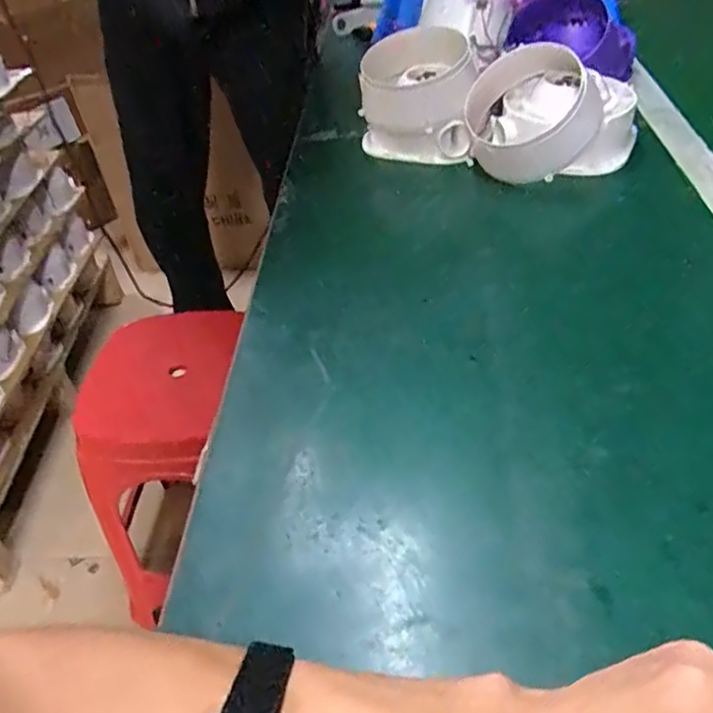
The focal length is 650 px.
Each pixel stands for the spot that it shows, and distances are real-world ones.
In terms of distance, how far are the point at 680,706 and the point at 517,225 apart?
1.440 feet

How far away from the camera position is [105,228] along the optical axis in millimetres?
1833

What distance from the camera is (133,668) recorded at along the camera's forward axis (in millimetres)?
261

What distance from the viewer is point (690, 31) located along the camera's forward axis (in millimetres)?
1283

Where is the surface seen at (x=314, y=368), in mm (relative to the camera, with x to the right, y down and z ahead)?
(-29, 8, 453)

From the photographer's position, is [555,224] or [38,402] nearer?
[555,224]

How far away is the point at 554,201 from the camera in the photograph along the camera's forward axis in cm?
60.9

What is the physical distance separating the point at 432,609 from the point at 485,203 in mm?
402

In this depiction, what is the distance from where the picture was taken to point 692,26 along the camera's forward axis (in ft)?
4.192

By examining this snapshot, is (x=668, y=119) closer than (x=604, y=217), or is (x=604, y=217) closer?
(x=604, y=217)

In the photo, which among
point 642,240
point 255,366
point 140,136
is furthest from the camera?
point 140,136

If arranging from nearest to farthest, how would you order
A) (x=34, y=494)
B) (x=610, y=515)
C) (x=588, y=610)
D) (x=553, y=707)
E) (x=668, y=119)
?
(x=553, y=707)
(x=588, y=610)
(x=610, y=515)
(x=668, y=119)
(x=34, y=494)

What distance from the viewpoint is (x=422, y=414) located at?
42.0 cm

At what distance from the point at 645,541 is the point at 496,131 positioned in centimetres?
45.3

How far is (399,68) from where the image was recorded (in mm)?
730

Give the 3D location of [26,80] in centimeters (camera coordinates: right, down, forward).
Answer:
(-71.3, -59.7, 140.0)

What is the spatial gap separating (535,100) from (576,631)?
0.518 m

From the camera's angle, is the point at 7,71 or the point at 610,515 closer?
the point at 610,515

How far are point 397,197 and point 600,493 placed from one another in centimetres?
37.0

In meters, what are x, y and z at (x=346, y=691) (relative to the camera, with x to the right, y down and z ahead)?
(-0.004, 0.129, 0.249)

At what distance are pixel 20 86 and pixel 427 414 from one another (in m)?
1.370

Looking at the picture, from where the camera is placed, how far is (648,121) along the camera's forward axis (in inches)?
27.48

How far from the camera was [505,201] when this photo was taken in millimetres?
611
